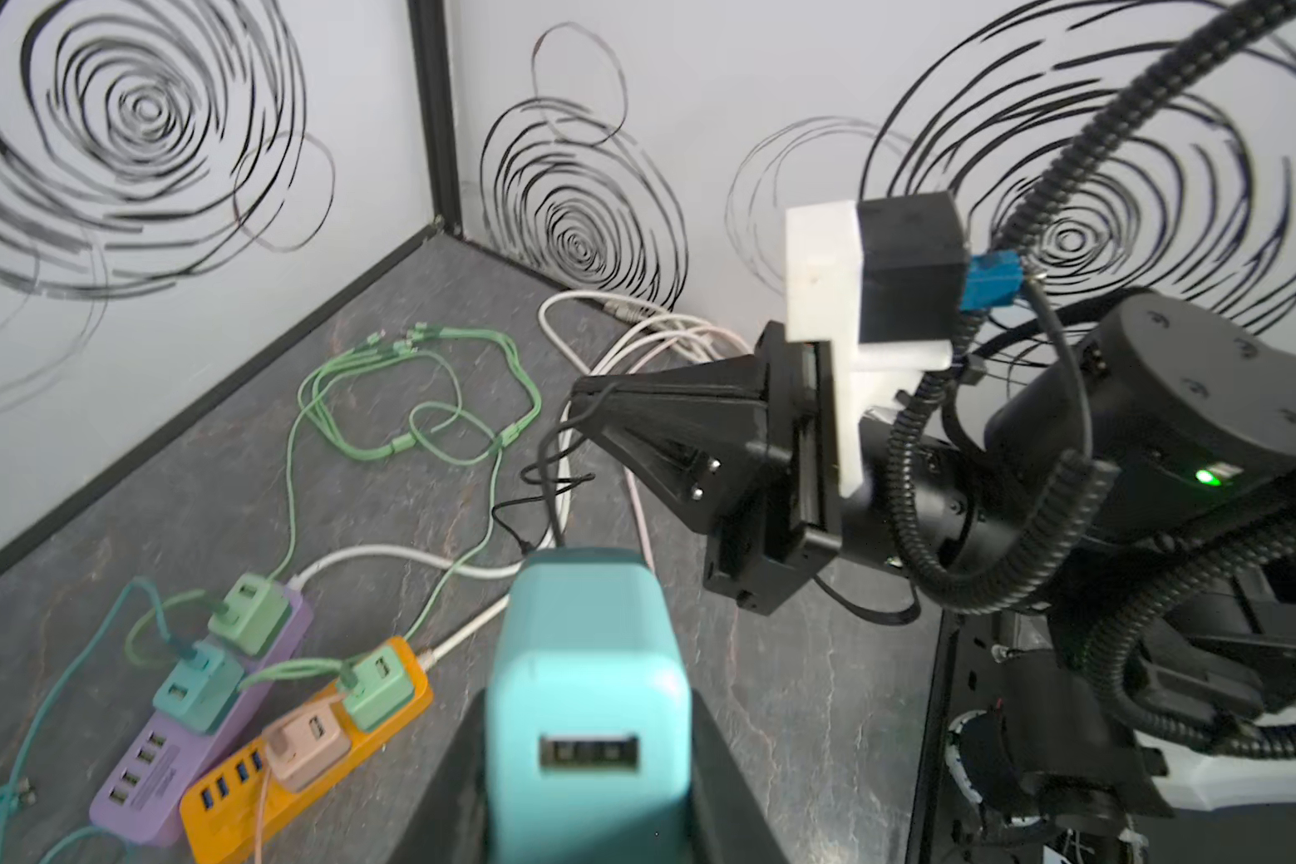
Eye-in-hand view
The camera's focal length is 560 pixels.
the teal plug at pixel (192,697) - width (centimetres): 4.2
